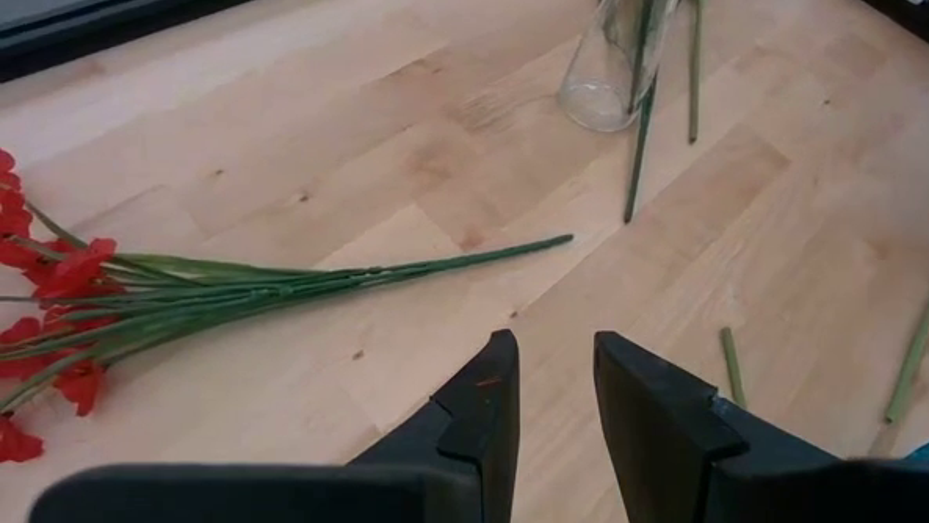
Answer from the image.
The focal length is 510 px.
**Moving forward 200 millimeters along where it's aimed, does the hand stay short of the red spray at pixel <94, 282>? Format: JSON**
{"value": false}

**how much left or right till im lined up with the red spray at pixel <94, 282>
Give it in mm. Format: JSON Positive means right.**
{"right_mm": -197}

